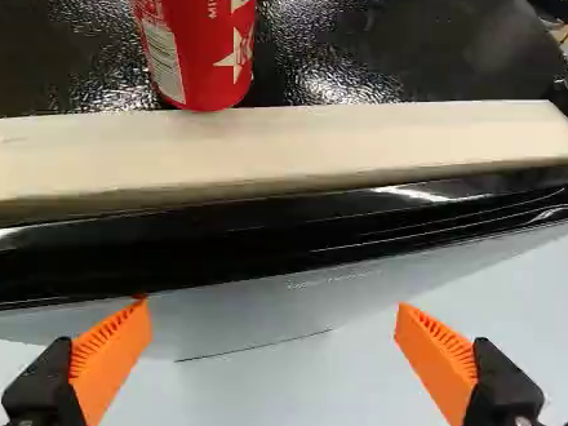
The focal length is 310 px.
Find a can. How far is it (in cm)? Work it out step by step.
Pixel: (189, 16)
Opposite edges: (134, 14), (254, 14)
Size in pixels = 254 − 134 = 120 px
Actual size ≈ 5.5 cm
Depth = focal length × actual size ÷ size in pixels = 310 × 5.5 ÷ 120 = 14.2 cm
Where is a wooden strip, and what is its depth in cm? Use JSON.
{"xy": [238, 147], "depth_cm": 17.5}
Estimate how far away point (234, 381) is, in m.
0.837
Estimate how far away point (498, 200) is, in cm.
20.1
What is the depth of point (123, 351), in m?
0.146
